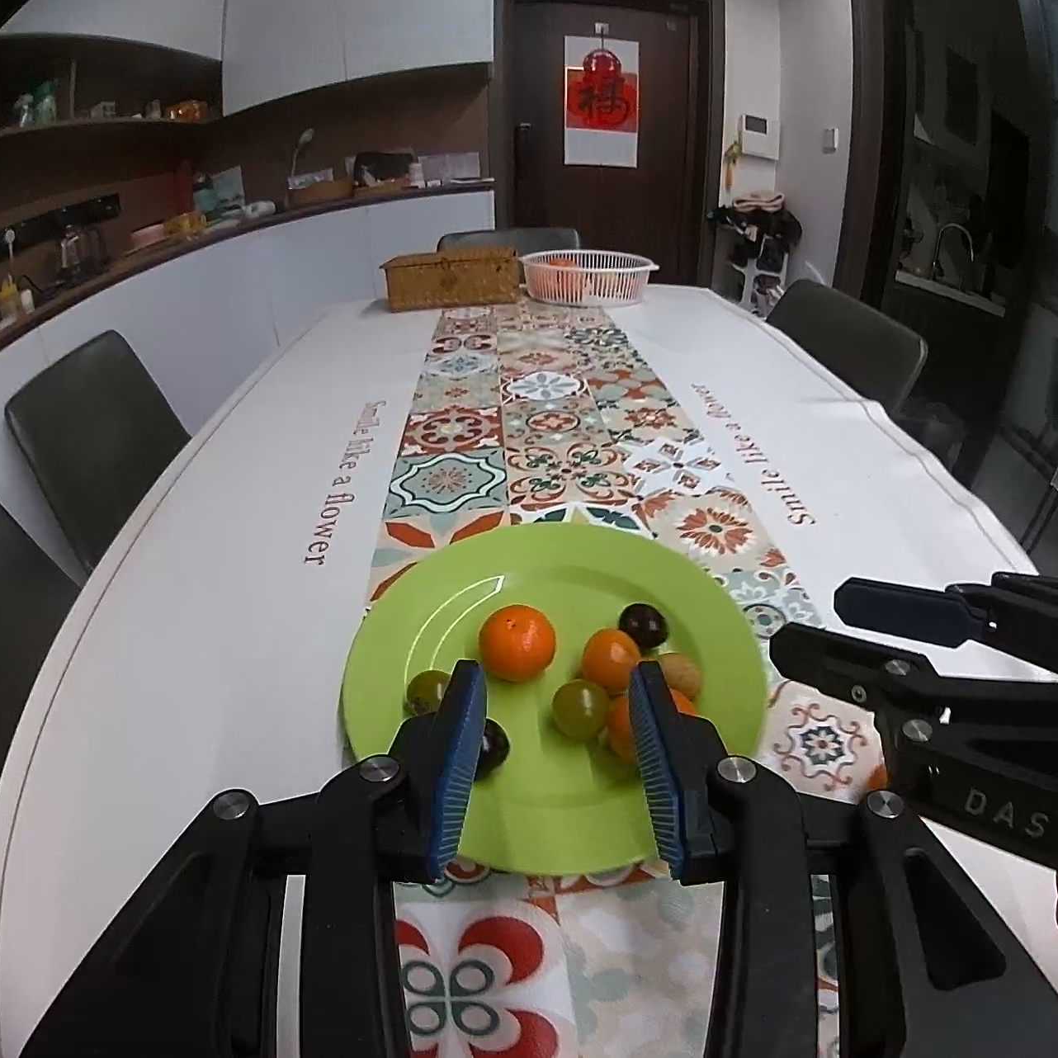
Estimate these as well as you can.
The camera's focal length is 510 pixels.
The distance from the camera to the yellow-green tomato is 224 mm.
Of the wicker box and the green plate, the one with the larger depth is the wicker box.
In reality, the yellow-green tomato is 26 mm wide.
